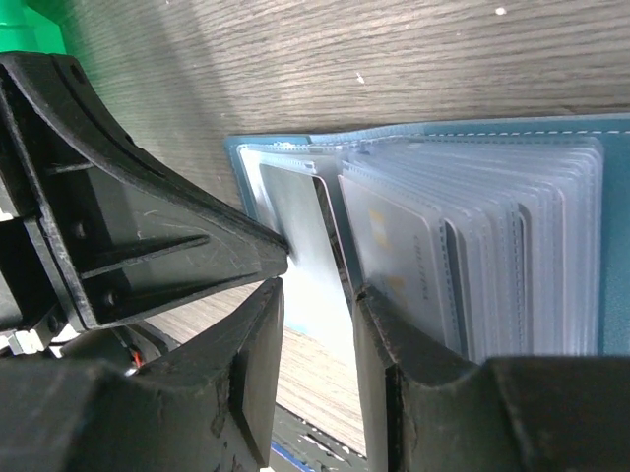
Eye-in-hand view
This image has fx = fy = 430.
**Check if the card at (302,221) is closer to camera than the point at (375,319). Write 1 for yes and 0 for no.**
0

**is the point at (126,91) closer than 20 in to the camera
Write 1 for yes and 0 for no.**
1

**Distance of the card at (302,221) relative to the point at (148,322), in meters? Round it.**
0.33 m.

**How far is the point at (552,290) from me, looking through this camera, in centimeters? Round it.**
9 cm.

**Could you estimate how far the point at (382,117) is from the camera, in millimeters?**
133 mm.

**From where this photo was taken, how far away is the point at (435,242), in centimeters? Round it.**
9 cm.

